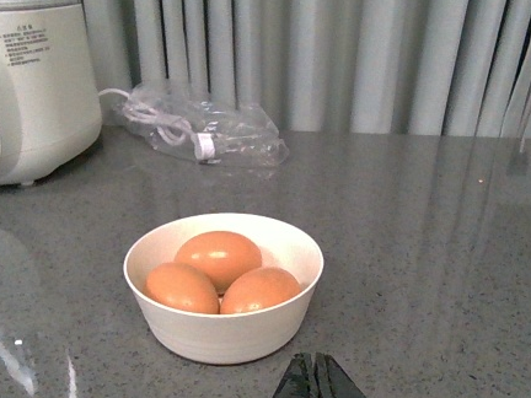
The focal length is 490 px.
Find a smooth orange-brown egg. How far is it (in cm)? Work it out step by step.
Pixel: (264, 286)
Edges: (223, 297), (296, 279)
Size in the image = √((296 - 223)² + (297 - 279)²) = 75 px
Actual size ≈ 4.4 cm
Distance from the camera = focal length · actual size / size in the image = 490 · 4.4 / 75 = 28.7 cm
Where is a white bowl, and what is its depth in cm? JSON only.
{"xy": [251, 335], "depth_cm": 26.3}
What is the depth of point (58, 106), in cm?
49.2
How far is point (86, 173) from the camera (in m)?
0.551
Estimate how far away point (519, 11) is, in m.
0.608
